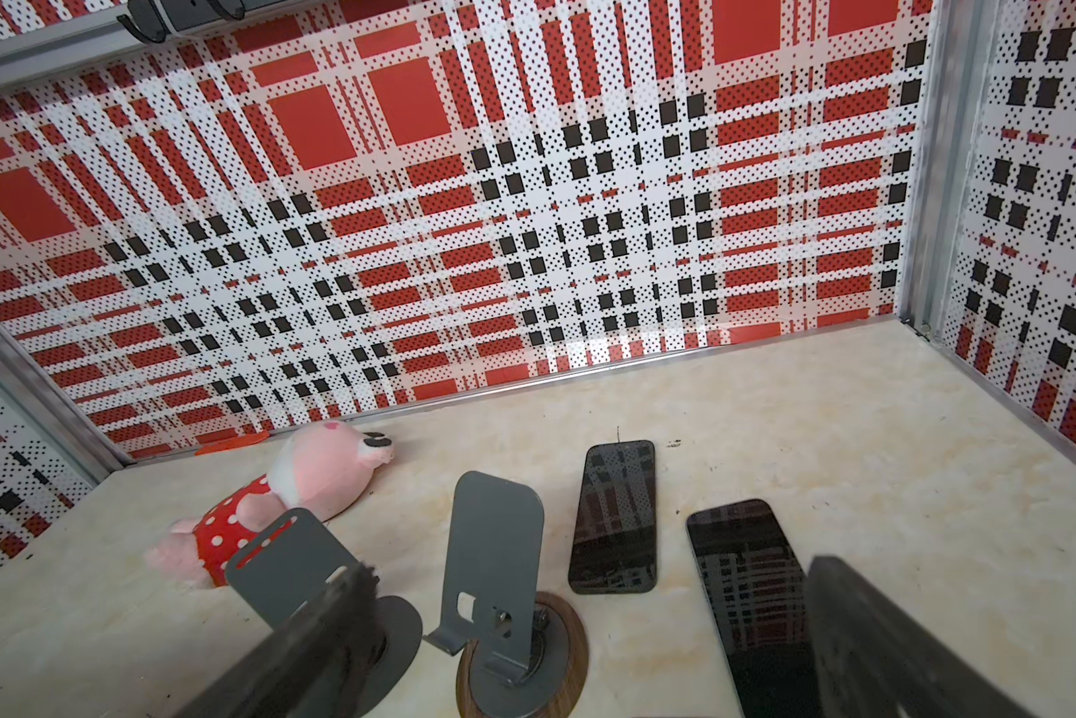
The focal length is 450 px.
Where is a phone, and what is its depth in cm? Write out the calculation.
Location: (613, 548)
Edges: (576, 518), (654, 516)
Size in the image = √((654 − 576)² + (518 − 516)²) = 78 px
True size ≈ 6.9 cm
Distance from the camera = focal length × true size / size in the image = 450 × 6.9 / 78 = 39.8 cm
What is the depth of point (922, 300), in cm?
55.5
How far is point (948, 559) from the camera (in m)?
0.31
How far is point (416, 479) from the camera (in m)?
0.50
